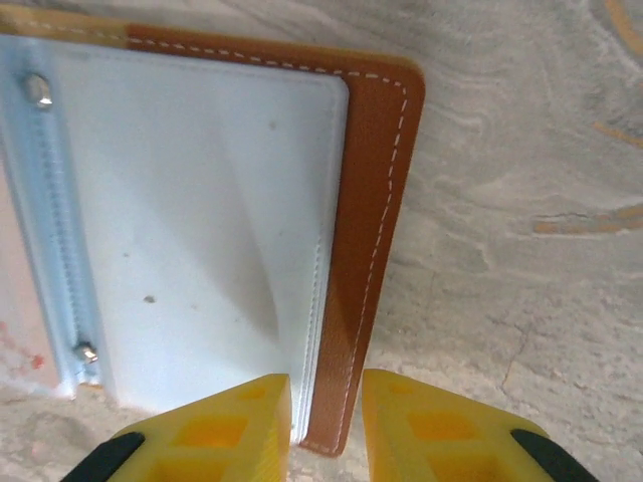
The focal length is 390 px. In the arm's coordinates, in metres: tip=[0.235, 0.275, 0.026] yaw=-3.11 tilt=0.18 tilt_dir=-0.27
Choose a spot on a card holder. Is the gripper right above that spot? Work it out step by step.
Card holder: pixel (202, 191)
Where the gripper would land: (330, 377)
Offset right in the picture ≈ -0.027 m
Offset up in the picture ≈ 0.048 m
Picture right, in the arm's axes = (cos(yaw), sin(yaw)) = (cos(-3.11), sin(-3.11)) = (-1.000, -0.032)
Picture up, in the arm's axes = (-sin(yaw), cos(yaw)) = (0.032, -1.000)
Move = offset right · picture right + offset up · picture up = -0.027 · (-1.000, -0.032) + 0.048 · (0.032, -1.000) = (0.029, -0.047) m
Goal = tip + move = (0.235, 0.275) + (0.029, -0.047) = (0.264, 0.228) m
Length of the move = √(0.029² + (-0.047)²) = 0.055 m
Lined up (within 0.02 m)? 0.055 ≥ 0.02, so no
